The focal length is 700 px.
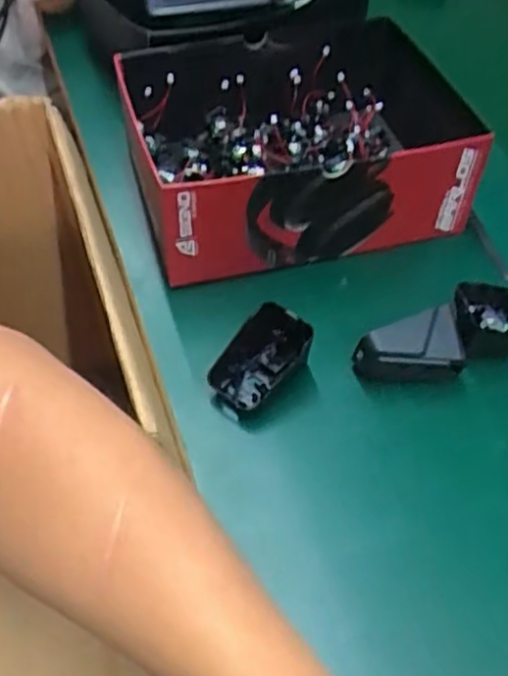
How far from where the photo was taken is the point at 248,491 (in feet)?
1.404

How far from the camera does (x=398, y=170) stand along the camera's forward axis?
489 millimetres

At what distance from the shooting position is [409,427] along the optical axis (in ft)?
1.456

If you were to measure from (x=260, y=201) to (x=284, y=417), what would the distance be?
0.145m

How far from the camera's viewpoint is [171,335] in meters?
0.506

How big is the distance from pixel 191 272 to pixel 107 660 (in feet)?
0.889

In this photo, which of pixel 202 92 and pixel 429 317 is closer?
pixel 429 317

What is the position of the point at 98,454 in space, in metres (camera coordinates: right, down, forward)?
(-0.068, 0.051, 0.305)

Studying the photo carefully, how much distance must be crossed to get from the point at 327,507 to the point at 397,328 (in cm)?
12.0

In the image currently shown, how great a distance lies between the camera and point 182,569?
299mm

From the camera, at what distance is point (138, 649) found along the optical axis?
0.983 feet

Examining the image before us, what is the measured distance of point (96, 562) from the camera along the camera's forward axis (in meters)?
0.296

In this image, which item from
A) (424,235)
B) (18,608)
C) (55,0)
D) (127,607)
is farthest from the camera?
(55,0)

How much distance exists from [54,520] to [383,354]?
0.772 feet

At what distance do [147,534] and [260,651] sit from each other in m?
0.069

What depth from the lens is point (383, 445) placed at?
1.428 feet

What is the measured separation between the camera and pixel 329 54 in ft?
1.971

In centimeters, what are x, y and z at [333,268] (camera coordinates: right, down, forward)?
(6.0, -5.2, 53.6)

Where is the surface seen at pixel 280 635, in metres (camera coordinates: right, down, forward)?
(0.012, 0.133, 0.308)

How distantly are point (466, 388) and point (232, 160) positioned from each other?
250 mm

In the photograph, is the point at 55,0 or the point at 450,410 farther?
the point at 55,0

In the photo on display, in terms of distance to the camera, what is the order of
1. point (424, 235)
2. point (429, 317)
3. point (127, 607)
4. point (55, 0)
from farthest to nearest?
point (55, 0)
point (424, 235)
point (429, 317)
point (127, 607)

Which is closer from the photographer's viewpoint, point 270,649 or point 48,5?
point 270,649
